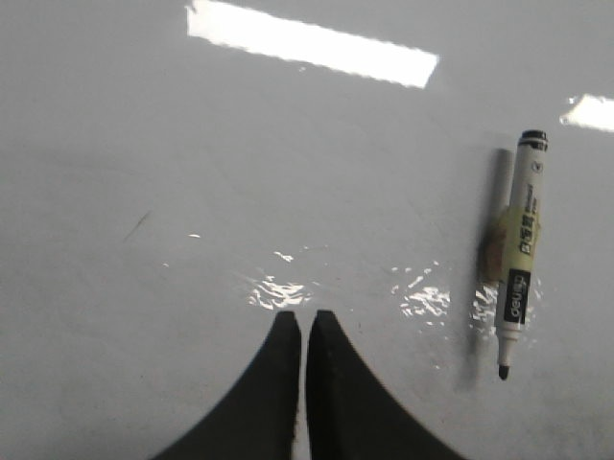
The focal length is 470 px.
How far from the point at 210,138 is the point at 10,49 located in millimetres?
90

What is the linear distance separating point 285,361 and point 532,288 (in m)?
0.23

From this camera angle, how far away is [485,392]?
263mm

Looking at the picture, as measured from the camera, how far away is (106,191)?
21.0 centimetres

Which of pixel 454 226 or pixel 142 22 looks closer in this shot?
pixel 142 22

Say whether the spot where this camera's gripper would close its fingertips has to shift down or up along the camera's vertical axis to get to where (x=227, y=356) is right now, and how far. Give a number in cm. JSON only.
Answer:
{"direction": "down", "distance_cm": 3.5}

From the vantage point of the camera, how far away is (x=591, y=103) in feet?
0.98

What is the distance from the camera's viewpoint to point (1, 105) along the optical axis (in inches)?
7.83

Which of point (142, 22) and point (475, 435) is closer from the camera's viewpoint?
point (142, 22)

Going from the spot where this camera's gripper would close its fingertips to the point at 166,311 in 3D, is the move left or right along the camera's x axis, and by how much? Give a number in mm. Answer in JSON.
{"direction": "left", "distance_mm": 63}

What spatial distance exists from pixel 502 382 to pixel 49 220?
0.805ft

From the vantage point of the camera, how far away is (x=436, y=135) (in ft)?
0.87

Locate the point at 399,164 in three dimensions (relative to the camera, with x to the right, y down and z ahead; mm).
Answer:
(50, -25, 256)

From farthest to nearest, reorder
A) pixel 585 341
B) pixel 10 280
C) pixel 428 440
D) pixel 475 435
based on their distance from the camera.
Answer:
pixel 585 341
pixel 475 435
pixel 10 280
pixel 428 440

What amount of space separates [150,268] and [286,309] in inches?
2.64

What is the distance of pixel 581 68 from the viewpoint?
29.7 cm

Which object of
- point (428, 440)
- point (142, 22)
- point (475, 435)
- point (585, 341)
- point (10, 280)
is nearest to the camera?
point (428, 440)

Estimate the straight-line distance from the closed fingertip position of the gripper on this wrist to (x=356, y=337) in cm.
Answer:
13.3

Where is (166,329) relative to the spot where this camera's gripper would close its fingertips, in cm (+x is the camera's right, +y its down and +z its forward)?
(-6.3, 2.0, 9.8)

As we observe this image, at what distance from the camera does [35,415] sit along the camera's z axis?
195 millimetres

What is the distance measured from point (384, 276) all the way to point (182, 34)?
0.16 m

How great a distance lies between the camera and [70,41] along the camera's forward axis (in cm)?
20.9

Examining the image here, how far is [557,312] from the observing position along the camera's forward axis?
28.1cm

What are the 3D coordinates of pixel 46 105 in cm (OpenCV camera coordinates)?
(-11.2, -4.5, 20.4)

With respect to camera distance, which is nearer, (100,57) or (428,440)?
(428,440)

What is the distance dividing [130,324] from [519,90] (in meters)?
0.25

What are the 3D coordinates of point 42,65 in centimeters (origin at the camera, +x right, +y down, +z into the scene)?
(-11.4, -6.2, 20.5)
